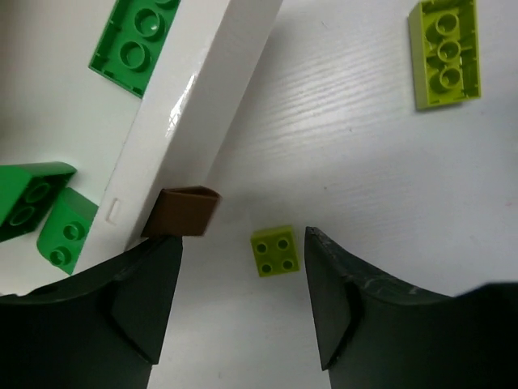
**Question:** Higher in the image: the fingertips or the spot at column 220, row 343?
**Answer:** The fingertips are higher in the image.

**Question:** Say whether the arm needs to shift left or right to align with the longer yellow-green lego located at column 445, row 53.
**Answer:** I'm going with right.

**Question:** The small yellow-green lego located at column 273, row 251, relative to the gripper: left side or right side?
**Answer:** Right, judging by the image.

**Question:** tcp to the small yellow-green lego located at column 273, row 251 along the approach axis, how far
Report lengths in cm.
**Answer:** Around 3.6 centimeters forward.

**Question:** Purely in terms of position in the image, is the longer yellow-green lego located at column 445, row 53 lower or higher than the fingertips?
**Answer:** In the image, the longer yellow-green lego located at column 445, row 53 appears higher than the fingertips.

